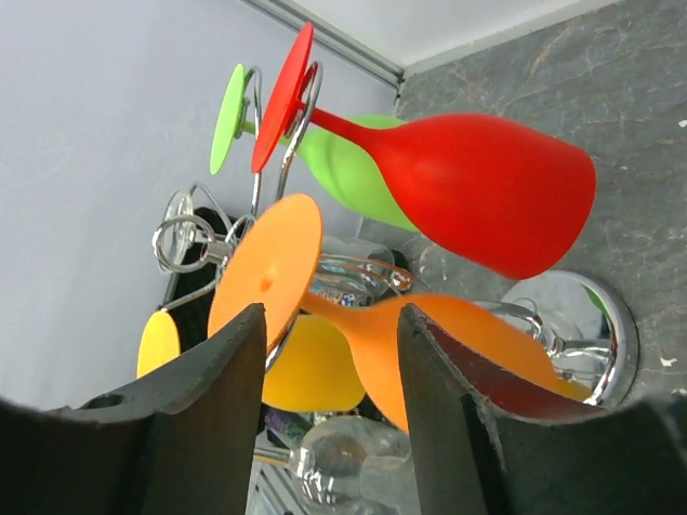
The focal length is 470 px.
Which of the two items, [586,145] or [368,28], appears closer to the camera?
[586,145]

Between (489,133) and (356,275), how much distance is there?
0.108m

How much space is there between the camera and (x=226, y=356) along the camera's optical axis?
9.8 cm

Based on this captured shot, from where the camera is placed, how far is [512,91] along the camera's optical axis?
1.912 feet

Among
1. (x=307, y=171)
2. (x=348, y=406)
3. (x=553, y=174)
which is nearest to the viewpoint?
(x=553, y=174)

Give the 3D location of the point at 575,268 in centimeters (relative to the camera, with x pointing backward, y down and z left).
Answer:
(-44.7, 1.1, -22.0)

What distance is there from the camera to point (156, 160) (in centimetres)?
69.9

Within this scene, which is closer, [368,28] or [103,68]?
[103,68]

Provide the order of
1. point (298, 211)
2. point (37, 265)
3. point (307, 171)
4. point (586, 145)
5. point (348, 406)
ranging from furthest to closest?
point (307, 171)
point (37, 265)
point (586, 145)
point (348, 406)
point (298, 211)

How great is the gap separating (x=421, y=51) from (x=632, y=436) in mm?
829

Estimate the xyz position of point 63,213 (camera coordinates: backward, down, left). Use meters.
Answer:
(-0.650, -0.062, 0.396)

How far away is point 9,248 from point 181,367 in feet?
2.232

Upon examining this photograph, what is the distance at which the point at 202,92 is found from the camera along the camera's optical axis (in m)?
0.719

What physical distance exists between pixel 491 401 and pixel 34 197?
72.3 cm

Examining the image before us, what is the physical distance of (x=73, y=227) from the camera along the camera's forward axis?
2.160 ft

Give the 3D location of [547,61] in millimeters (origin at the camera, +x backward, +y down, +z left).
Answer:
(-547, -229, -239)

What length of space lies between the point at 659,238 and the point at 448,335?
14.46 inches

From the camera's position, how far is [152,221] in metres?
0.709

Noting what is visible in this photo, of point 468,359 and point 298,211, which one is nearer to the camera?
point 468,359

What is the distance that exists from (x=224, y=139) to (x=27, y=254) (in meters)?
0.495

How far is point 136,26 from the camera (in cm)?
66.2

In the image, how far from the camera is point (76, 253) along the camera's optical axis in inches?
26.16

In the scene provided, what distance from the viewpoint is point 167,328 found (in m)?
0.314
